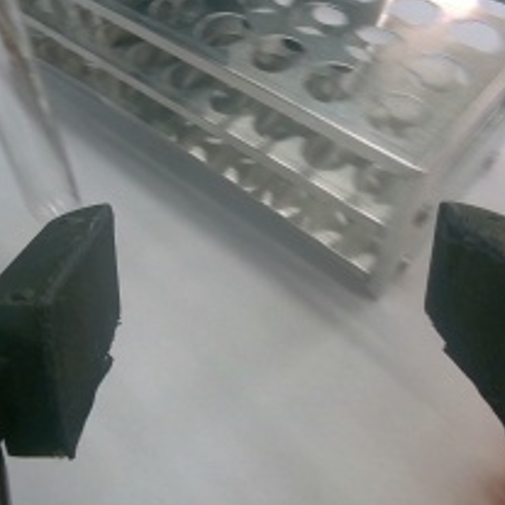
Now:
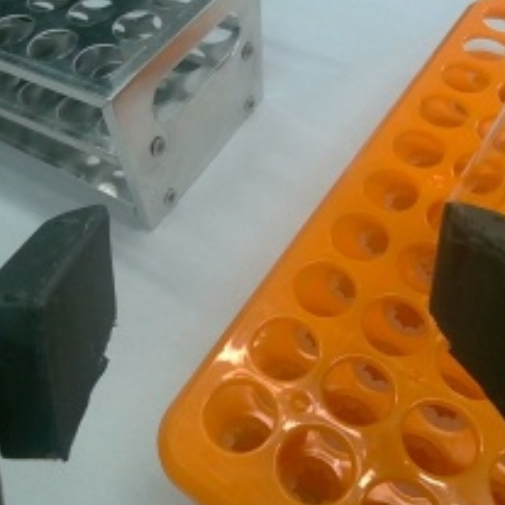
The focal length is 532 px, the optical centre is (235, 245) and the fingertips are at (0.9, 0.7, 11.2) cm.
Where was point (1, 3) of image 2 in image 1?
[259, 18]
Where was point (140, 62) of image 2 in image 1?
[453, 125]
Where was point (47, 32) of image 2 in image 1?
[324, 65]
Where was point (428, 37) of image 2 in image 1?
out of view
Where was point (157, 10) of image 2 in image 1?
[456, 57]
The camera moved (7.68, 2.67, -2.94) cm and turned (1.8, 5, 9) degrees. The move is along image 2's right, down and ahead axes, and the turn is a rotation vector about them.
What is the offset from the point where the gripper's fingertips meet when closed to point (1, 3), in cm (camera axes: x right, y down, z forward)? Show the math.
Same point in image 1: (259, 18)
Lens distortion: small
Corrected for the turn = (259, 18) rotated by (-1.8, -5, -9) degrees = (179, 40)
Disparity in x = 179 - 1 = 178 px
Pixels from centre = 179 - 235 = -56 px
Depth = (focal length * move right - pixels from centre * move ahead) / disparity = (532 * 7.68 - (-56) * (-2.94)) / 178 = (4085.76 - 164.64) / 178 = 3921.12 / 178 = 22.0 cm
Right of the camera ≈ -9.8 cm
Down from the camera ≈ -10.1 cm
From the fingertips = (right, down, depth) - fingertips = (-9.8, -10.1, 22.0) - (0.9, 0.7, 11.2) = (-10.7, -10.8, 10.8) cm
If I closed now, would that point be between the fingertips? no
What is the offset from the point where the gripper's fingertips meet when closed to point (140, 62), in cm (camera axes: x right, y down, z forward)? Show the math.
Same point in image 1: (453, 125)
Lens distortion: small
Corrected for the turn = (453, 125) rotated by (-1.8, -5, -9) degrees = (380, 118)
Disparity in x = 380 - 140 = 240 px
Pixels from centre = 380 - 235 = 145 px
Depth = (focal length * move right - pixels from centre * move ahead) / disparity = (532 * 7.68 - 145 * (-2.94)) / 240 = (4085.76 - (-426.3)) / 240 = 4512.06 / 240 = 18.8 cm
Right of the camera = (x - centre x) * depth / focal length = (140 - 235) * 18.8 / 532 = -3.4 cm
Down from the camera = (y - centre y) * depth / focal length = (62 - 245) * 18.8 / 532 = -6.5 cm
From the fingertips = (right, down, depth) - fingertips = (-3.4, -6.5, 18.8) - (0.9, 0.7, 11.2) = (-4.3, -7.2, 7.6) cm
If I closed now, would that point be between the fingertips? no
